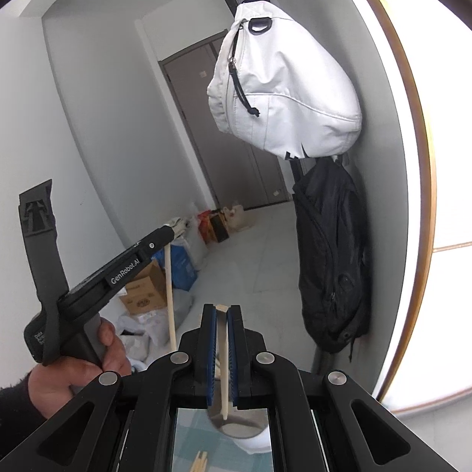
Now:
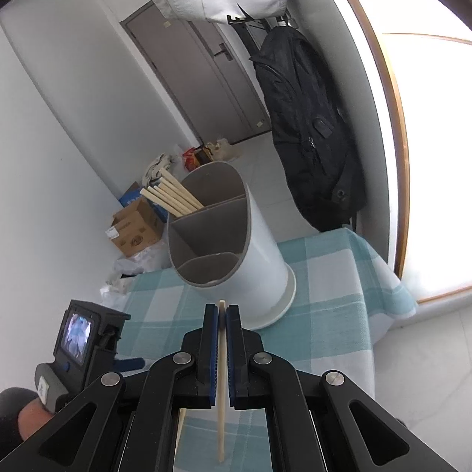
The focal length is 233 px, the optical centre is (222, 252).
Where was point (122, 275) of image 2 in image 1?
[123, 331]
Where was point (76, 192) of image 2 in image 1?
[90, 242]
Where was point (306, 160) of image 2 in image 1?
[324, 306]
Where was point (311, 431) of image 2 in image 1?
on the gripper
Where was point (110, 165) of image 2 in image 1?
[126, 218]
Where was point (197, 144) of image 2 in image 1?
[213, 206]
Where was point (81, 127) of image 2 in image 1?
[103, 172]
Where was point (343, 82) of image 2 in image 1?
[378, 253]
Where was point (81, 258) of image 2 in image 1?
hidden
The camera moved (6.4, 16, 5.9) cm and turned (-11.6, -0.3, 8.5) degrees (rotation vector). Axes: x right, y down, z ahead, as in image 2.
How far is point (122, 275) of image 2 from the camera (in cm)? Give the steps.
In image 1: (123, 331)
Lens distortion: too large to triangulate
Estimated depth ≈ 129.8 cm
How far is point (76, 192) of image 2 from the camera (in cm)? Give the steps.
In image 1: (90, 242)
Lens distortion: too large to triangulate
Estimated depth ≈ 111.0 cm
